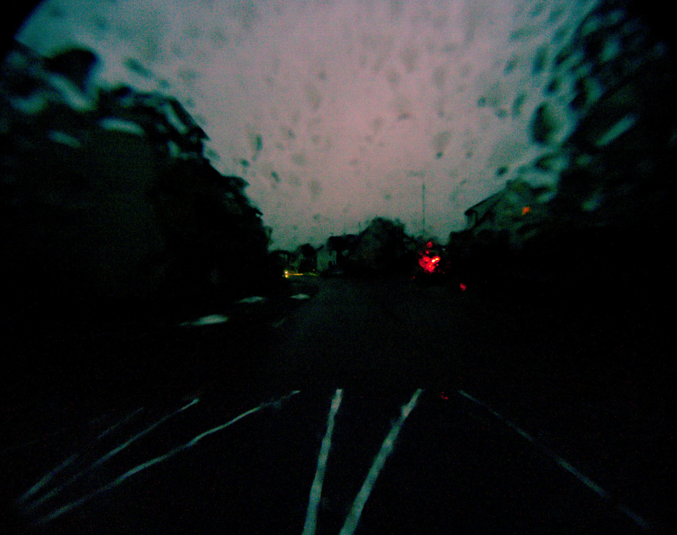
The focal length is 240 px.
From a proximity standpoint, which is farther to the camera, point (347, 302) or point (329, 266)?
point (329, 266)

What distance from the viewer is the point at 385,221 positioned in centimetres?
3659

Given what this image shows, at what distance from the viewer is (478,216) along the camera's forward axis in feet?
86.1

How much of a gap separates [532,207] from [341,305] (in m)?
23.5

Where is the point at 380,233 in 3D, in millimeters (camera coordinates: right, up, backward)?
(6293, 5702, -36903)

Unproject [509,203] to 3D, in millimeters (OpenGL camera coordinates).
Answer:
(16653, 6569, -23294)

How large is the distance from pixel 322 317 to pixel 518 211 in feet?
80.1

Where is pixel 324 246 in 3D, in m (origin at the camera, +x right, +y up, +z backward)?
(-3.67, 5.43, -55.70)

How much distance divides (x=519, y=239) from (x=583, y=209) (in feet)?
56.2

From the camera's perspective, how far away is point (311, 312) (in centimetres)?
947

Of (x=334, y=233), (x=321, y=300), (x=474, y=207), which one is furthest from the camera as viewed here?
(x=334, y=233)

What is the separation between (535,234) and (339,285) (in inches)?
552

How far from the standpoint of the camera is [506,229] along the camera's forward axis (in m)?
23.6

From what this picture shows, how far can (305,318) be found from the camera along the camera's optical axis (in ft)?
26.9

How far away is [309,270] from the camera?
69.5 meters

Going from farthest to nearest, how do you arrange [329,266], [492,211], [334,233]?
[329,266], [334,233], [492,211]

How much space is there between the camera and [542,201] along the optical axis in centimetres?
2234

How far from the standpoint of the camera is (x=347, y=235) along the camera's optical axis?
5649cm

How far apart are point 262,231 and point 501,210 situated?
83.8ft

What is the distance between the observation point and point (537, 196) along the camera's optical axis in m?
22.5

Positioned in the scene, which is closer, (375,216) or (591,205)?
(591,205)

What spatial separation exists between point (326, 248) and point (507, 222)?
3658 cm

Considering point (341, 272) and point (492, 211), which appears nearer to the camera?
point (492, 211)
